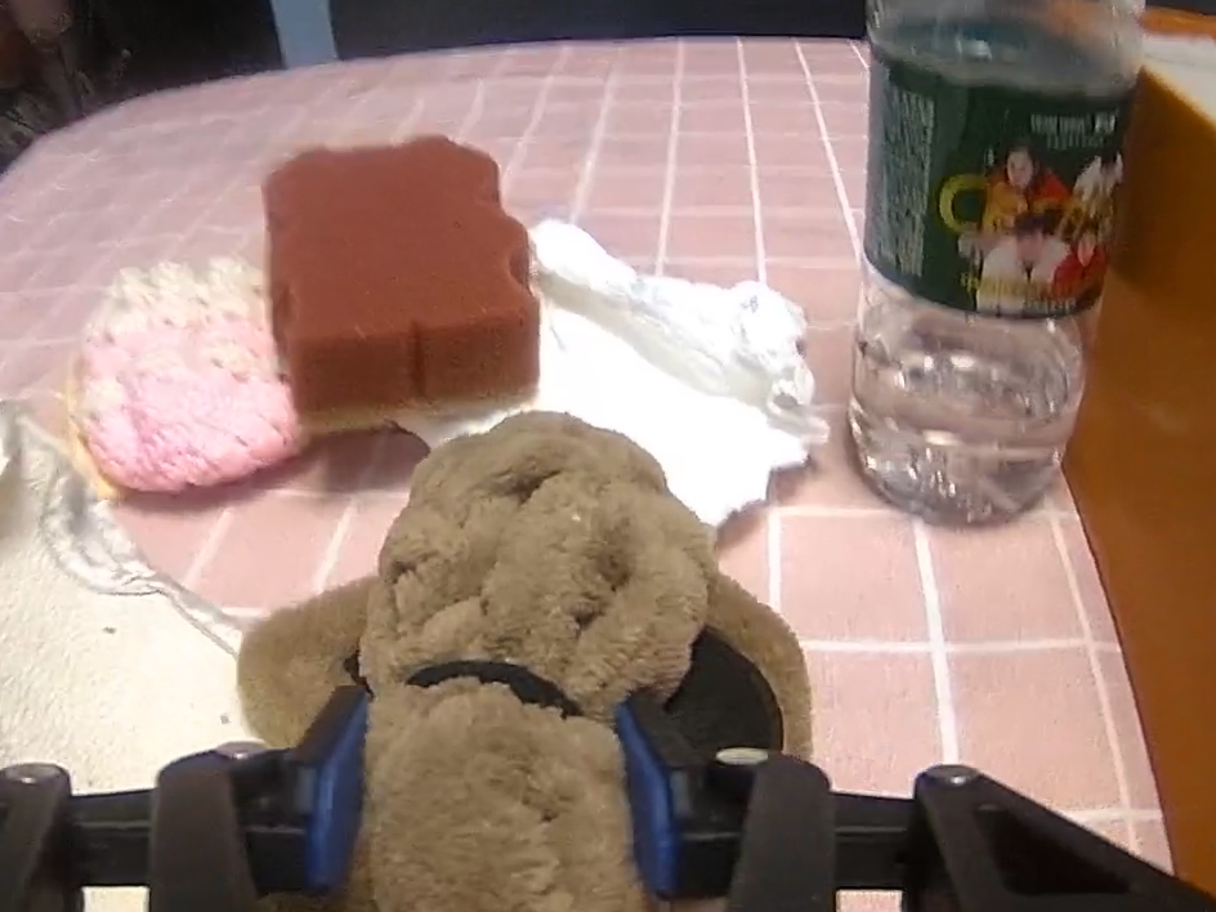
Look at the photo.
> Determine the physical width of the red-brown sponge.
Close to 0.071m.
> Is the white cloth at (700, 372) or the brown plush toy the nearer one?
The brown plush toy is closer.
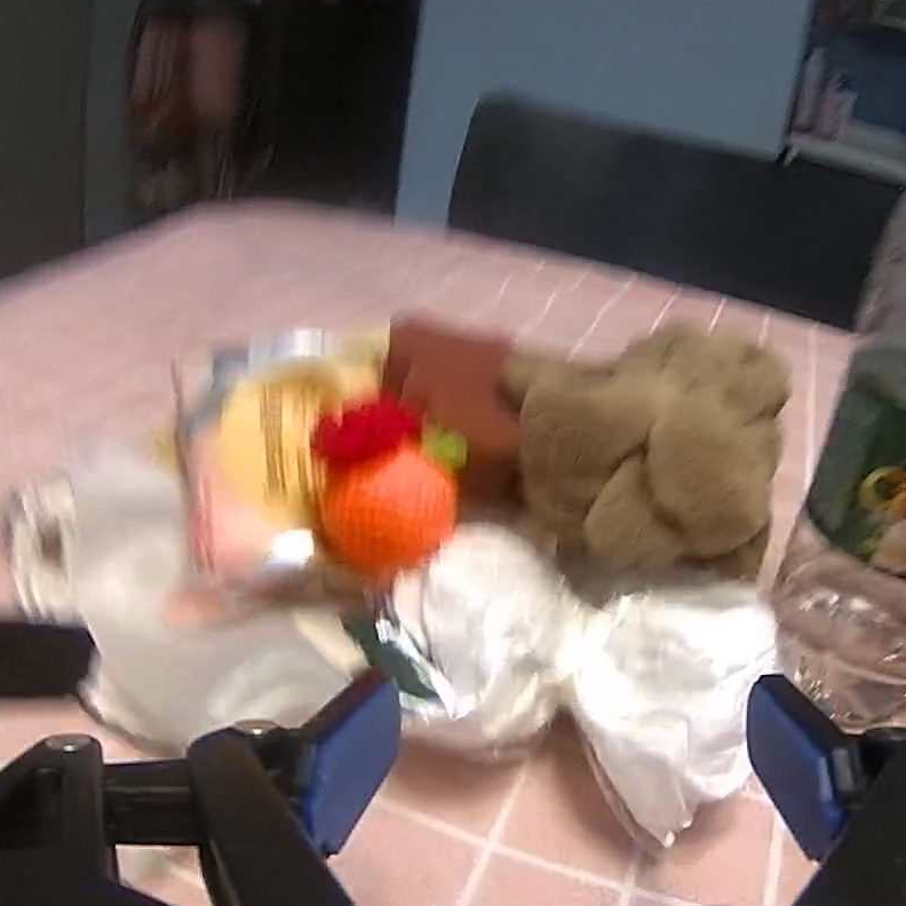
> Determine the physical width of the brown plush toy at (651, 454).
Close to 0.086m.
